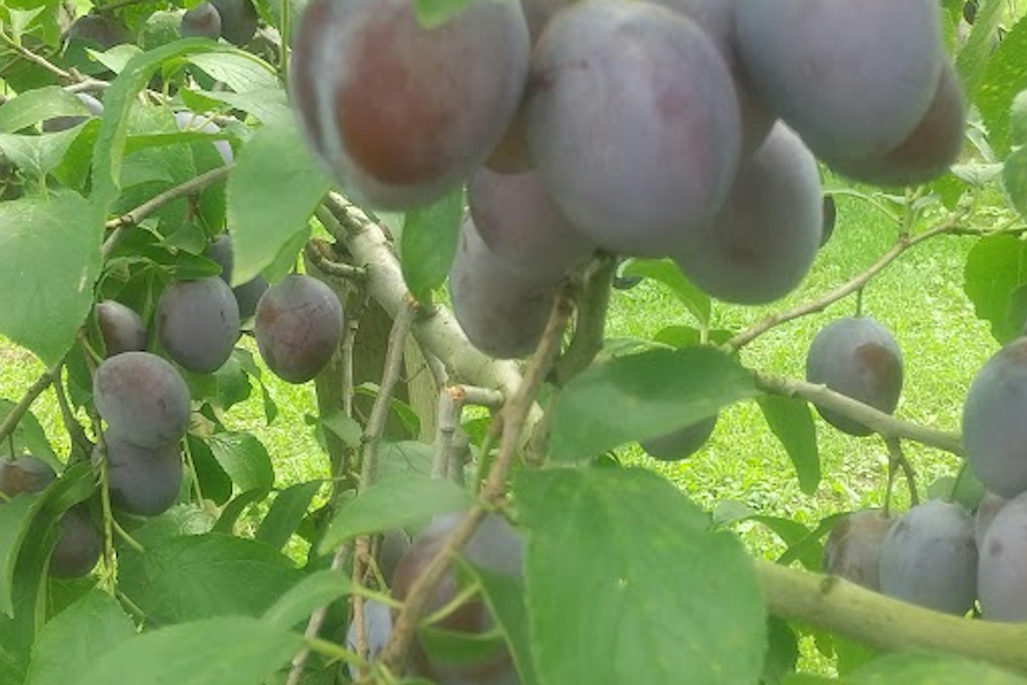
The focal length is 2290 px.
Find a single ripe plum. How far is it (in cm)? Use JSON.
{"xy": [401, 83], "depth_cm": 37.4}
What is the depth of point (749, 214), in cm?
44.6
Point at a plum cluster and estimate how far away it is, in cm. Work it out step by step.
Location: (633, 109)
Opposite edges: (307, 139), (952, 73)
Size in pixels = √((952 − 307)² + (139 − 73)²) = 648 px
True size ≈ 11.1 cm
Depth = focal length × true size ÷ size in pixels = 2290 × 11.1 ÷ 648 = 39.2 cm
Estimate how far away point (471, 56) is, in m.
0.37
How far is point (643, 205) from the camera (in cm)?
38.3
